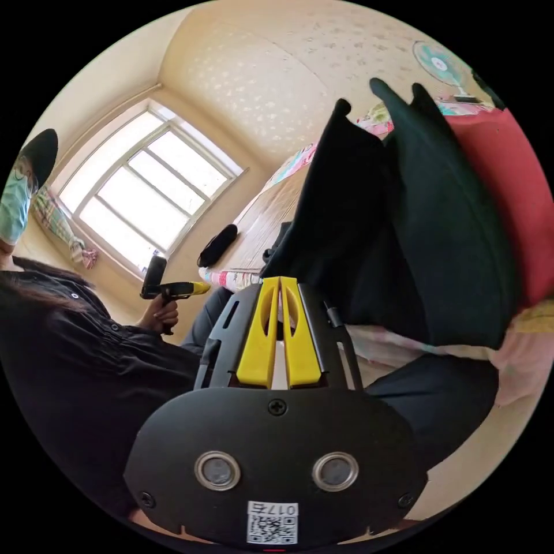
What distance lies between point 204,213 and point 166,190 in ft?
1.967

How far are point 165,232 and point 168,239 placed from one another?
0.079 meters

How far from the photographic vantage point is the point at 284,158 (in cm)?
162.9

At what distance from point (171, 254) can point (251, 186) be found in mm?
1248

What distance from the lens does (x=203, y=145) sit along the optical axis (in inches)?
60.12

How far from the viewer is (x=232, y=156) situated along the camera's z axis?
164.2 cm

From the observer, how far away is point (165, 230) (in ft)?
4.937

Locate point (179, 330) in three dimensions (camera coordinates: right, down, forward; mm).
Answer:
(-1047, 529, 1516)

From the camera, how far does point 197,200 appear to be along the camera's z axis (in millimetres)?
1682

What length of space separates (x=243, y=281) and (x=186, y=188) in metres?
1.845

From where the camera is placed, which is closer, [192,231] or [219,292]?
[219,292]

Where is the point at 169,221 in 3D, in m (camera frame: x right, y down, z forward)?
(-1.199, -0.671, 1.523)

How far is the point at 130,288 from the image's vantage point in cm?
124.4

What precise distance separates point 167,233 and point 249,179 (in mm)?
1181

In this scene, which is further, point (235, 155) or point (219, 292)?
point (235, 155)

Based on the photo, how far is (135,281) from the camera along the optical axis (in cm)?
127.2

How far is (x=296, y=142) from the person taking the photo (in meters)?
1.361

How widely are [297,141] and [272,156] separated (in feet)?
1.403

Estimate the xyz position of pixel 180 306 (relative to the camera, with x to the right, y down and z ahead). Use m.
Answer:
(-1.010, 0.262, 1.530)

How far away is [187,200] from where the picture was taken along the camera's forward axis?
63.49 inches

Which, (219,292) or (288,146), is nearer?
(219,292)
